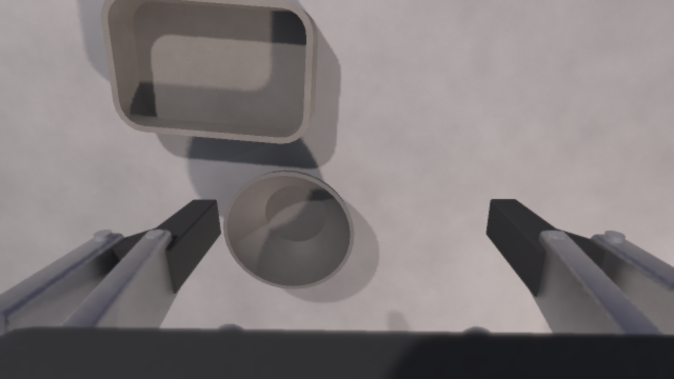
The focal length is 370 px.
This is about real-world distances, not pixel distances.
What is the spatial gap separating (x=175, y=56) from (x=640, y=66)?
1.083 ft

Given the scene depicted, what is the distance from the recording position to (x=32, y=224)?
329 mm

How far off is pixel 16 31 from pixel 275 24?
193 millimetres

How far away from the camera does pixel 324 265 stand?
297mm

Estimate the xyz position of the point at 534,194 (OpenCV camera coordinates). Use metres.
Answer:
(0.158, 0.004, 0.294)

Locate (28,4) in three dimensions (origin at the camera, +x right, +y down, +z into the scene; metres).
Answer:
(-0.220, -0.132, 0.263)

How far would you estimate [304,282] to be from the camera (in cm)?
29.2

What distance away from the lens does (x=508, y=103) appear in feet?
0.886

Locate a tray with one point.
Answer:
(213, 67)

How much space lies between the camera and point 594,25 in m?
0.249

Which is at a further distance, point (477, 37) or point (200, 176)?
point (200, 176)

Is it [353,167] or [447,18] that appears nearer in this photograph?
[447,18]

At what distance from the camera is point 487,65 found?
26.1cm

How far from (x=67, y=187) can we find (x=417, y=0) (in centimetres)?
31.8

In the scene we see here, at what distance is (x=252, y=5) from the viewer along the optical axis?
0.227 metres

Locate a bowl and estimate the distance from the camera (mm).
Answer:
(289, 230), 313 mm

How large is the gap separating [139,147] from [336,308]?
0.221 metres

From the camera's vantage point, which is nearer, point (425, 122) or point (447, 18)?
point (447, 18)

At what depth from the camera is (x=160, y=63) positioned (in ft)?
0.885
